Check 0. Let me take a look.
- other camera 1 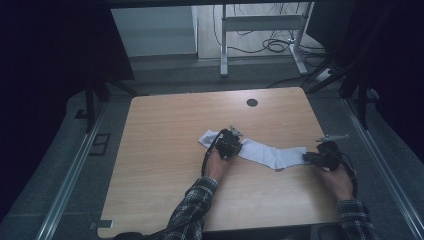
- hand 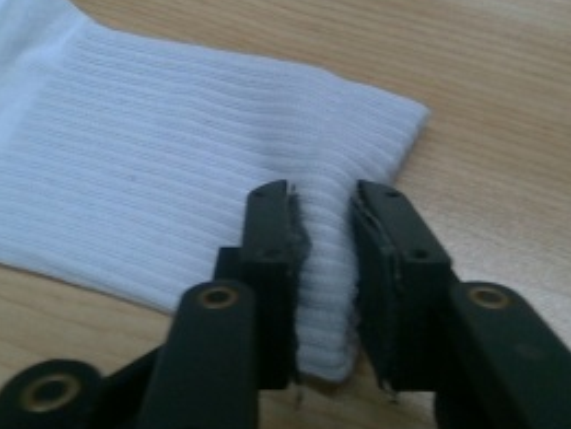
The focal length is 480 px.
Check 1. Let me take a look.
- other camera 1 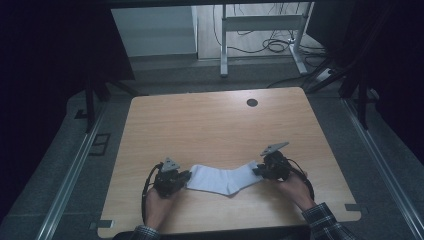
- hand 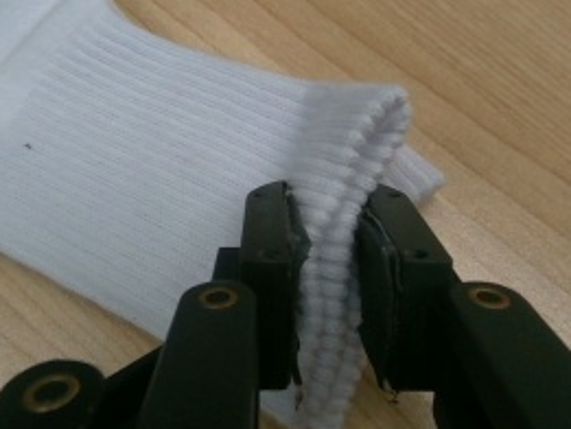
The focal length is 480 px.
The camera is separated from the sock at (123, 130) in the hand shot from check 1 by eleven centimetres.
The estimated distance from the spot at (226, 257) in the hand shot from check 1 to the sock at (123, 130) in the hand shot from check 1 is five centimetres.
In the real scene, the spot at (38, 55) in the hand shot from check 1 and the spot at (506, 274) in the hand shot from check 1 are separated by thirteen centimetres, point to point.
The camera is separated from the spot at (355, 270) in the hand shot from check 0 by nine centimetres.
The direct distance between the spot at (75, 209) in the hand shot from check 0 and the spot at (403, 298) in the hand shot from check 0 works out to nine centimetres.
